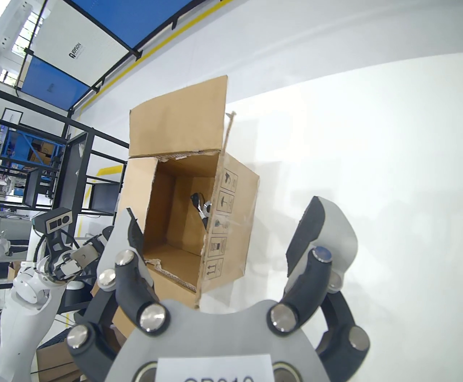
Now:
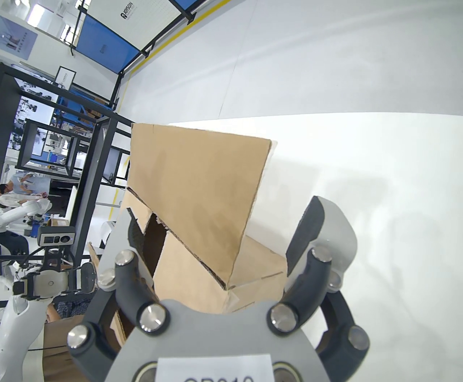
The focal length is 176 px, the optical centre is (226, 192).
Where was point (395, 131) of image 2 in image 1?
[284, 95]
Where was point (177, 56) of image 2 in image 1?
[130, 88]
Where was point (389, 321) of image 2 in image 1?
[304, 184]
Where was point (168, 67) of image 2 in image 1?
[122, 98]
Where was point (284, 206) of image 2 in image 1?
[239, 152]
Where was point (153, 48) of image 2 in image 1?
[104, 83]
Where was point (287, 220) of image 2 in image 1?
[241, 160]
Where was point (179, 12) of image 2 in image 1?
[127, 50]
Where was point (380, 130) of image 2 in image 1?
[277, 97]
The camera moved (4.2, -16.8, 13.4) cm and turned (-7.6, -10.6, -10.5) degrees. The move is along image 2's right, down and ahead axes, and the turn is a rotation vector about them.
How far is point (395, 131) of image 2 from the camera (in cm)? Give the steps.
In image 1: (284, 95)
Lens distortion: too large to triangulate
Estimated depth ≈ 20.0 cm
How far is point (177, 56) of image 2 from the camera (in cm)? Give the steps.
In image 1: (130, 88)
Lens distortion: too large to triangulate
Estimated depth ≈ 204.0 cm
